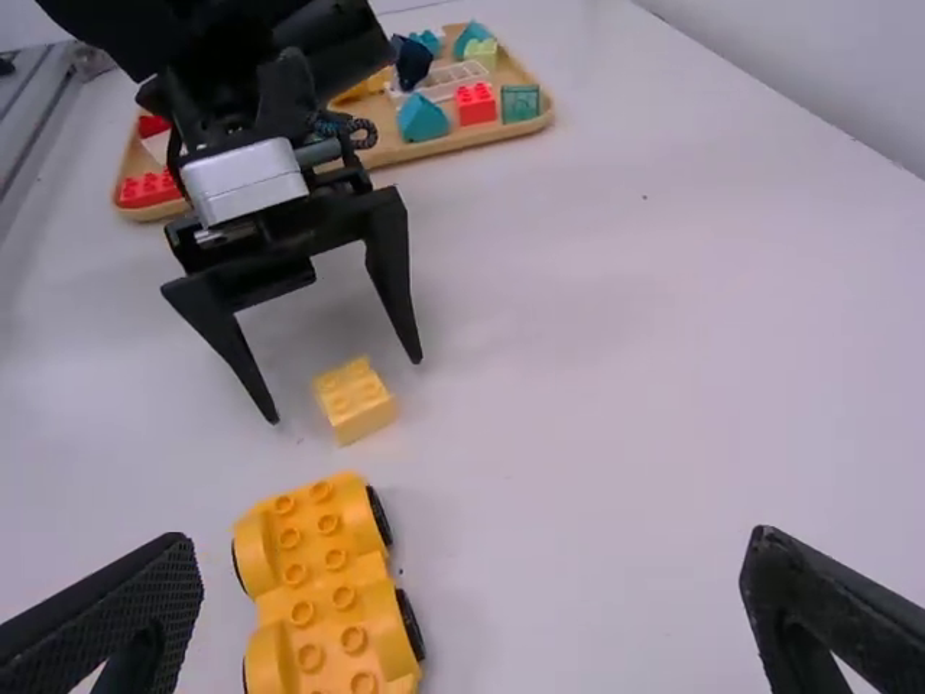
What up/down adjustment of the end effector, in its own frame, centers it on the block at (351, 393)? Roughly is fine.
7 cm down
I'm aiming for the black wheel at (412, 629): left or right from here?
Left
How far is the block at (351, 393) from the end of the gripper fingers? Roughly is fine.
20 cm
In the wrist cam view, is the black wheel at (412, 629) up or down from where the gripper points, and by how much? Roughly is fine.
11 cm down
